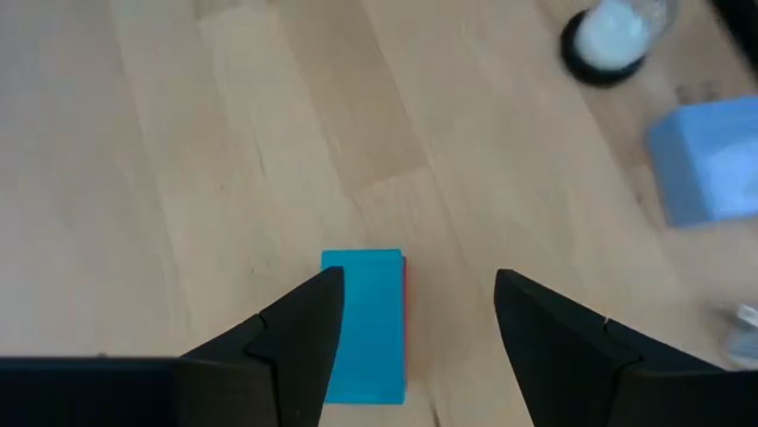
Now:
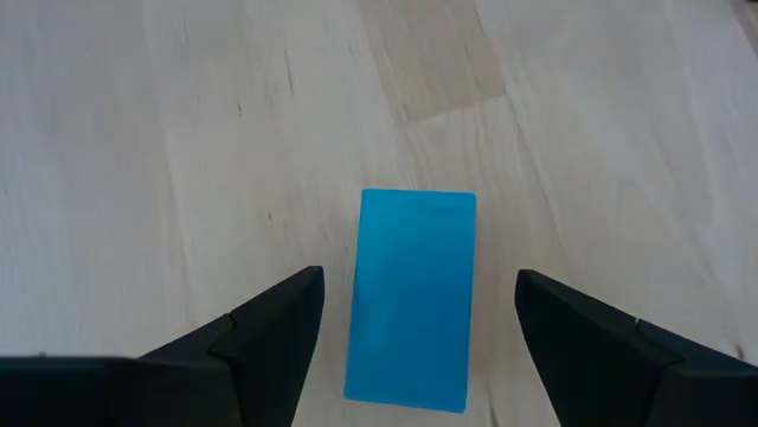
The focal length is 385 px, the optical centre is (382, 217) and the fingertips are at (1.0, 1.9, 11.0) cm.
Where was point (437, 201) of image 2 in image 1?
[376, 256]
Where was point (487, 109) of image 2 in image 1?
[414, 178]
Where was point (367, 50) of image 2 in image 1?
[321, 135]
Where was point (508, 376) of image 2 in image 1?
[441, 377]
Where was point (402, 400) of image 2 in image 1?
[356, 399]
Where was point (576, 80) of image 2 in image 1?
[478, 153]
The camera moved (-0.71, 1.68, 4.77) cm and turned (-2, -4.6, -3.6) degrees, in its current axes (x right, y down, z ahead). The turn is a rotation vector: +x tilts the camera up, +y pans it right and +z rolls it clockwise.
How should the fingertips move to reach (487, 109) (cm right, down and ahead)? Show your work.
Same point in image 1: (414, 178)
Lens distortion: small
Corrected for the turn = (414, 178) rotated by (2, 4.6, 3.6) degrees = (448, 167)
Shift in y = 167 - 109 = 58 px
Pixels from centre = 167 - 217 = -50 px
Depth = (focal length × move down - pixels from centre × move ahead) / shift = (385 × 1.68 - (-50) × 4.77) / 58 = (646.8 - (-238.5)) / 58 = 885.3 / 58 = 15.3 cm
Right of the camera = (x - centre x) × depth / focal length = (487 - 382) × 15.3 / 385 = 4.2 cm
Down from the camera = (y - centre y) × depth / focal length = (109 - 217) × 15.3 / 385 = -4.3 cm
Offset = (right, down, depth) - fingertips = (4.2, -4.3, 15.3) - (1.0, 1.9, 11.0) = (3.2, -6.2, 4.3) cm
Between the fingers? no
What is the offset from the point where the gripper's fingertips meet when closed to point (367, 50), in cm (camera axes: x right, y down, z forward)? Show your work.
Same point in image 1: (321, 135)
Lens distortion: small
Corrected for the turn = (321, 135) rotated by (2, 4.6, 3.6) degrees = (358, 119)
Shift in y = 119 - 50 = 69 px
Pixels from centre = 119 - 217 = -98 px
Depth = (focal length × move down - pixels from centre × move ahead) / shift = (385 × 1.68 - (-98) × 4.77) / 69 = (646.8 - (-467.46)) / 69 = 1114.26 / 69 = 16.1 cm
Right of the camera = (x - centre x) × depth / focal length = (367 - 382) × 16.1 / 385 = -0.6 cm
Down from the camera = (y - centre y) × depth / focal length = (50 - 217) × 16.1 / 385 = -7.0 cm
Offset = (right, down, depth) - fingertips = (-0.6, -7.0, 16.1) - (1.0, 1.9, 11.0) = (-1.6, -8.9, 5.1) cm
Between the fingers? no
